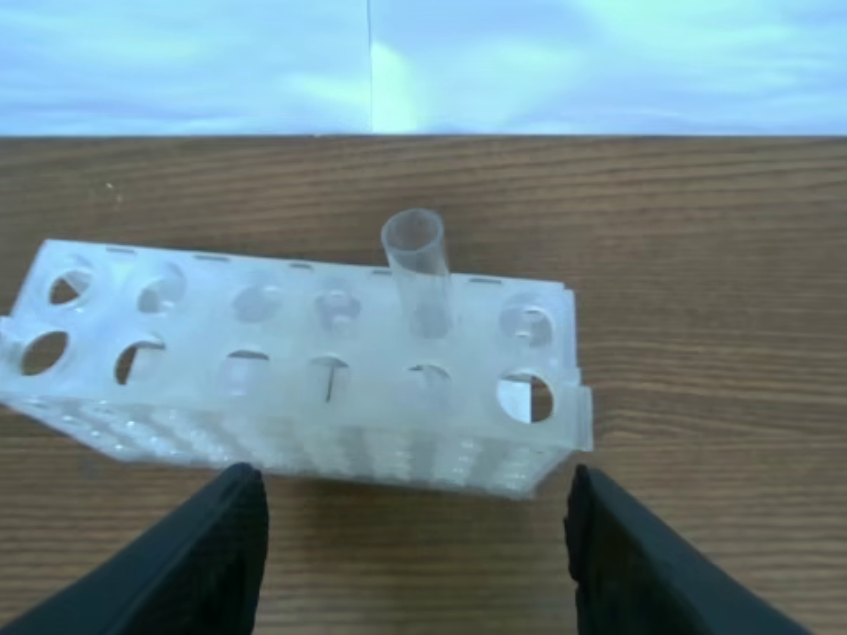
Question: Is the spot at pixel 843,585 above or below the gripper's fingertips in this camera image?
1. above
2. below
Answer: 2

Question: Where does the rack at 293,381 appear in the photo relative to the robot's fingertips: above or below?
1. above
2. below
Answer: 1

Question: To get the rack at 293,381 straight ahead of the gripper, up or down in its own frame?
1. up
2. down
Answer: 2

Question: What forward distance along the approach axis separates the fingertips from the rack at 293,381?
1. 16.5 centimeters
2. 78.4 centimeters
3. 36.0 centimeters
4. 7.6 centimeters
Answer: 4

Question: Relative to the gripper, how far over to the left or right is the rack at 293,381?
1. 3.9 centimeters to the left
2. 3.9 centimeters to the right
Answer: 1

